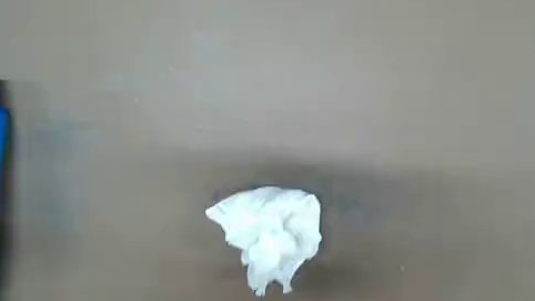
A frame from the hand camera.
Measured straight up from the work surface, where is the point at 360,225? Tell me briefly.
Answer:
It's 0.000 m up.
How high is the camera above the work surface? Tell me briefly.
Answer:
The camera is at 0.333 m.
